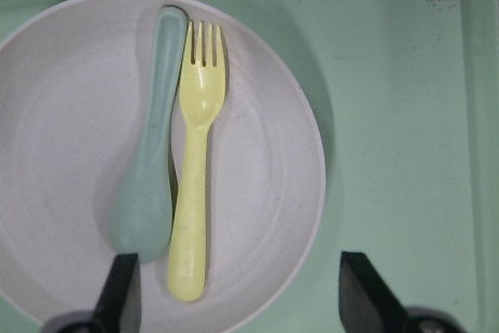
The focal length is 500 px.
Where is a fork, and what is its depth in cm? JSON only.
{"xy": [203, 70], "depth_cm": 26.6}
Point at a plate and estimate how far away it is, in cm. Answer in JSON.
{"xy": [46, 129], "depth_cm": 27.9}
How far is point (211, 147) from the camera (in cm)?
28.3
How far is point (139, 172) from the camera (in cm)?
27.8
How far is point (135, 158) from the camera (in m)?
0.276
